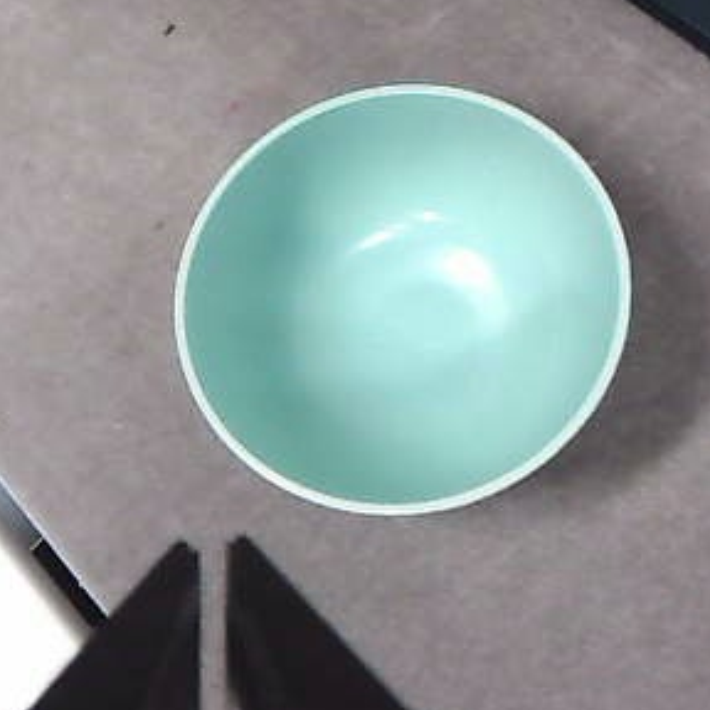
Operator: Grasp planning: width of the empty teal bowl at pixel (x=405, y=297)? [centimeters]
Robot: In reality, the empty teal bowl at pixel (x=405, y=297) is 11.8 centimeters wide.
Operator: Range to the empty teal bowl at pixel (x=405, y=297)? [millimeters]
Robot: The empty teal bowl at pixel (x=405, y=297) has a depth from the camera of 347 millimeters.
